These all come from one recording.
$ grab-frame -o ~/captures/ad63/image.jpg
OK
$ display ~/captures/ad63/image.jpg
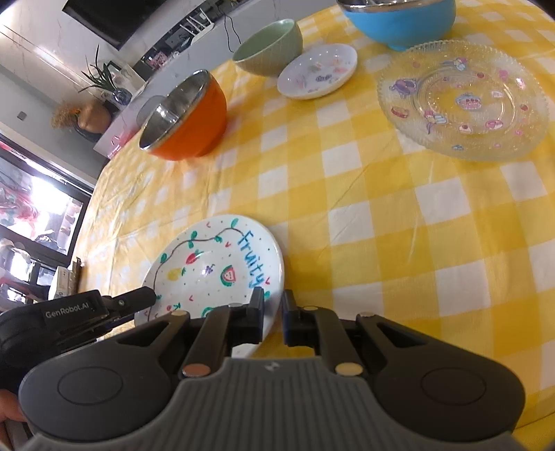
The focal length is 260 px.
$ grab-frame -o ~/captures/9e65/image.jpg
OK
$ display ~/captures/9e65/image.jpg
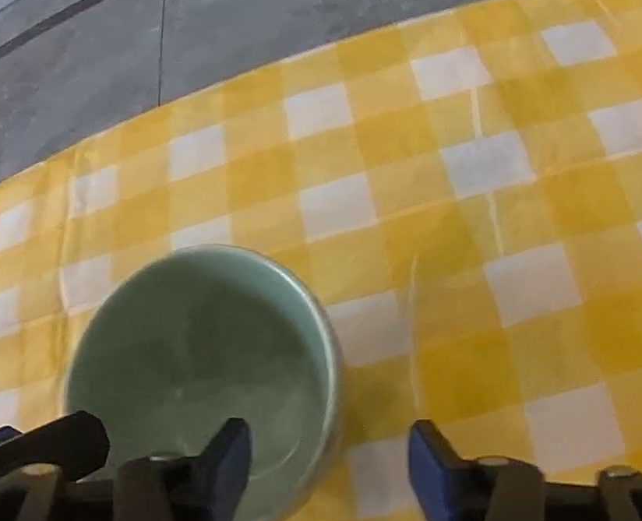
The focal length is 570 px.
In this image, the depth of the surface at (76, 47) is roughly 109.2 centimetres.
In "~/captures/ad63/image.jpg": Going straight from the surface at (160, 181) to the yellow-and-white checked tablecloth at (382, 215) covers 33.0 centimetres.
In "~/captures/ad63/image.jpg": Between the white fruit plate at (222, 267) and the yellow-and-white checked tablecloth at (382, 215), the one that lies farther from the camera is the white fruit plate.
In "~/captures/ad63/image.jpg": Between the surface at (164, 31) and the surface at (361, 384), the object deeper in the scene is the surface at (164, 31).
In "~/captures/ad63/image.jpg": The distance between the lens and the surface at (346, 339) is 7.1 centimetres.
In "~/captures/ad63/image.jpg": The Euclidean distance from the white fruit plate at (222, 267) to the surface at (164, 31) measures 205.4 centimetres.
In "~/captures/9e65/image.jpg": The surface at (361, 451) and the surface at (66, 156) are 24.3 centimetres apart.
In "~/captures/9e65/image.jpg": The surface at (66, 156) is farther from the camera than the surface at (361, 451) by 11.9 centimetres.
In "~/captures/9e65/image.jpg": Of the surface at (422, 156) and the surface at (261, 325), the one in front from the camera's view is the surface at (261, 325).
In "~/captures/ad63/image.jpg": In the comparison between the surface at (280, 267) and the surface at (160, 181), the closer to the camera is the surface at (280, 267).
